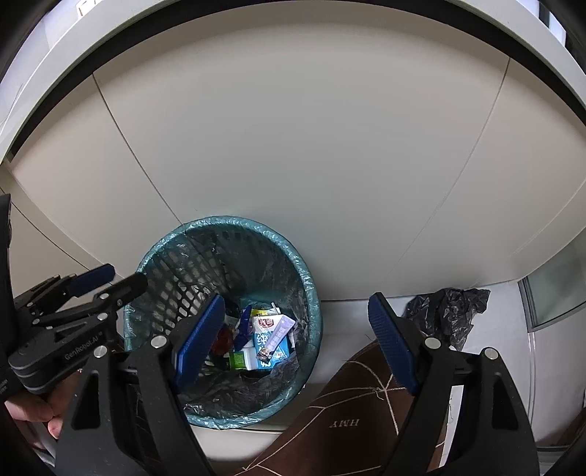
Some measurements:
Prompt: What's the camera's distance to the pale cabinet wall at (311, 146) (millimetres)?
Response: 201 millimetres

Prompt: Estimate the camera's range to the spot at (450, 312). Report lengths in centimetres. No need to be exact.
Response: 53 centimetres

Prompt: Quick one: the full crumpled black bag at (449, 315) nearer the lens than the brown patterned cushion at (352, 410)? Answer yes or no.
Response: no

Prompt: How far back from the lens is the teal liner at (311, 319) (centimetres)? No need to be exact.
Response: 23 centimetres

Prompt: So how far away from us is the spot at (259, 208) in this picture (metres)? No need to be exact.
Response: 0.28 metres

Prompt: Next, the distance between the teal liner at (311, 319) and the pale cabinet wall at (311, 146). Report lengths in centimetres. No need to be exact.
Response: 17 centimetres

